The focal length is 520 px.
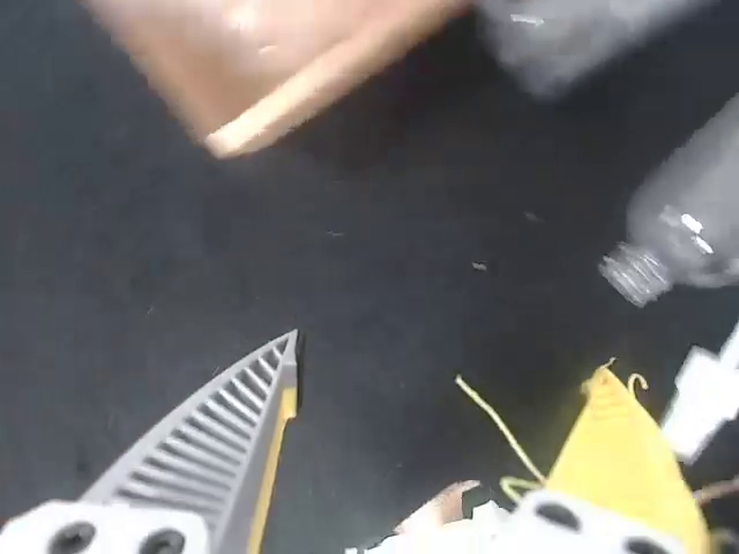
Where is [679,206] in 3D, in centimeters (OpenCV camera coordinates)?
(12.6, -2.5, 20.5)

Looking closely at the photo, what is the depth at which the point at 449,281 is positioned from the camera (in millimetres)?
219

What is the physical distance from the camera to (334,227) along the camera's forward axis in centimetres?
21.8

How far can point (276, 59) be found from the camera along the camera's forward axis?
0.202 metres

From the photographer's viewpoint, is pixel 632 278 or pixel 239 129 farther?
pixel 632 278

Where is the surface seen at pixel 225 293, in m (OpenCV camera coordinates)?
(-0.056, 0.010, 0.226)

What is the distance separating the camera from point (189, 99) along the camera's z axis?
209 mm

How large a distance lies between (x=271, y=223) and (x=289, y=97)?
6.8 centimetres

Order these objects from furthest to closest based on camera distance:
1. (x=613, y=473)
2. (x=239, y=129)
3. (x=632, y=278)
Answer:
1. (x=632, y=278)
2. (x=239, y=129)
3. (x=613, y=473)

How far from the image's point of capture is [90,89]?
21.2 cm

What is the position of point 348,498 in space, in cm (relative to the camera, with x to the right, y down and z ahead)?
(-0.3, 10.5, 24.2)

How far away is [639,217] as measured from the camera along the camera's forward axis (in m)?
0.208

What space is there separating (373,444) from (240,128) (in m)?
0.149

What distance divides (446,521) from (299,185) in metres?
0.165

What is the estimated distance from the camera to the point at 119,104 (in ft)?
0.698

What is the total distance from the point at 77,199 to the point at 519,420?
0.211 meters

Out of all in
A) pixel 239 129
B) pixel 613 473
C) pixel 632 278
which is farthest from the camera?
pixel 632 278

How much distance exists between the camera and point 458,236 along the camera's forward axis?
215 millimetres

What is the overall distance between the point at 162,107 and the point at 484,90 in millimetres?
128

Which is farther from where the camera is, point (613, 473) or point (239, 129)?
point (239, 129)

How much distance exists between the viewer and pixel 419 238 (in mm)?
216

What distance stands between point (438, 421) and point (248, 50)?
0.567ft

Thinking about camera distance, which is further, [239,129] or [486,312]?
[486,312]
